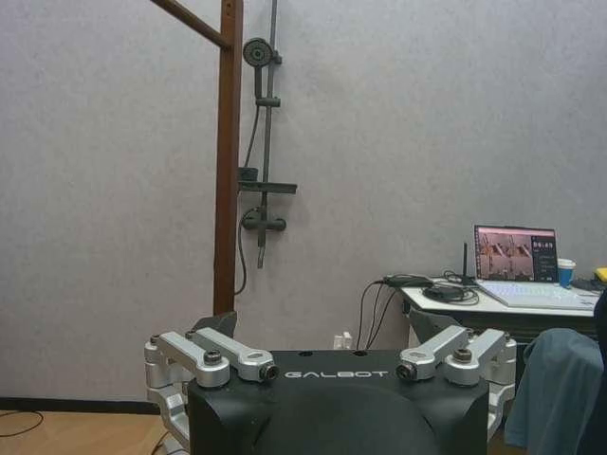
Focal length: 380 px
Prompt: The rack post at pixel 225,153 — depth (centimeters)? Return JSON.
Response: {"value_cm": 83.8}

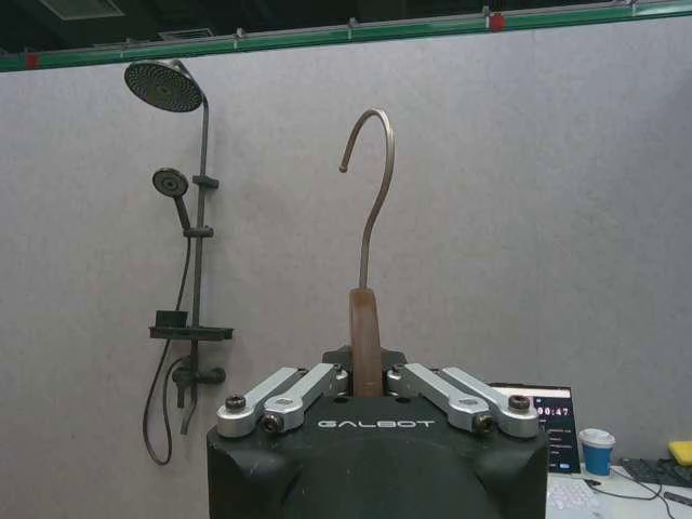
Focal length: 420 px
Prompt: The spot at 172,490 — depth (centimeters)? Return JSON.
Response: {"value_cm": 158.0}

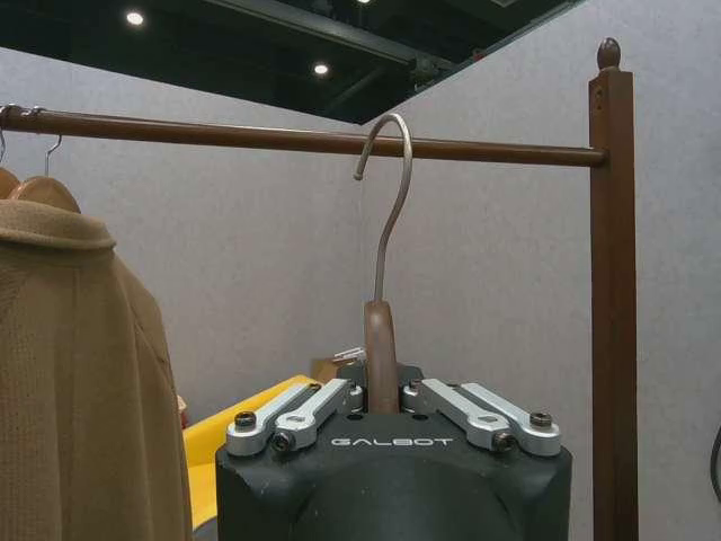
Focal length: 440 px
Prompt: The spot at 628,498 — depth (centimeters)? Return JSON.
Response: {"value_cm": 55.6}

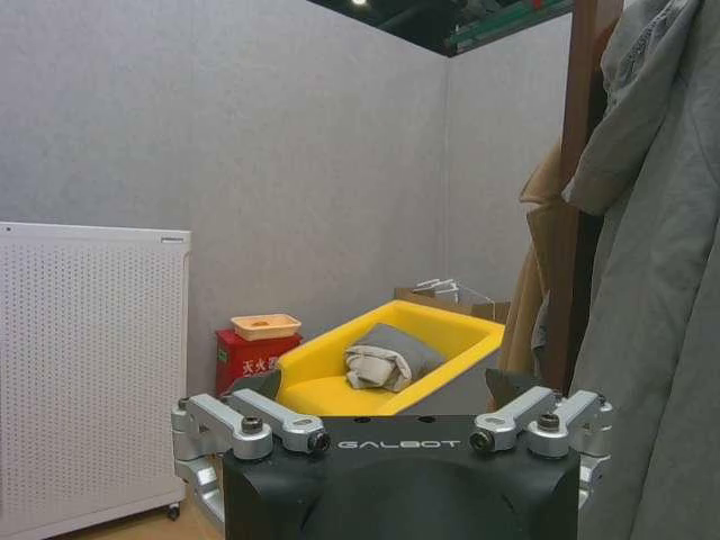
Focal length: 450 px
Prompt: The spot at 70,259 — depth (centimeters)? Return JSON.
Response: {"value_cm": 137.9}

